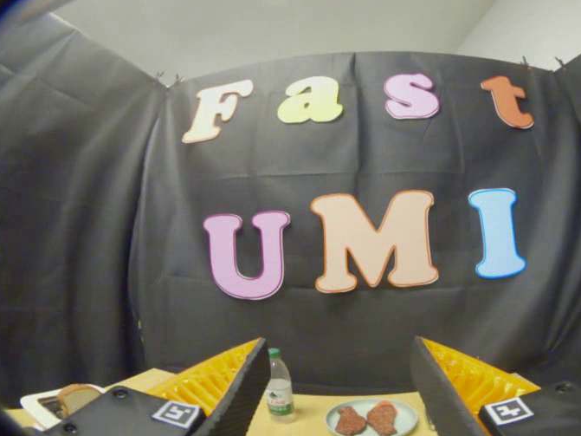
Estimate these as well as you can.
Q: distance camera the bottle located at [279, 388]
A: The bottle located at [279, 388] sits about 51.5 centimeters away.
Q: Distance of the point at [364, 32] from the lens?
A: Somewhere near 139.6 centimeters.
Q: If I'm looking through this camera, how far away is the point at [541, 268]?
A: It's roughly 61.1 centimeters from the lens.
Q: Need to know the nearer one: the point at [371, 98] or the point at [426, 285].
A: The nearer one is the point at [426, 285].
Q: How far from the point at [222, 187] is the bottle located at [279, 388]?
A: Best guess: 72.6 centimeters.
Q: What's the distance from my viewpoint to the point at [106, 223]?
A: The depth is 91.5 centimeters.
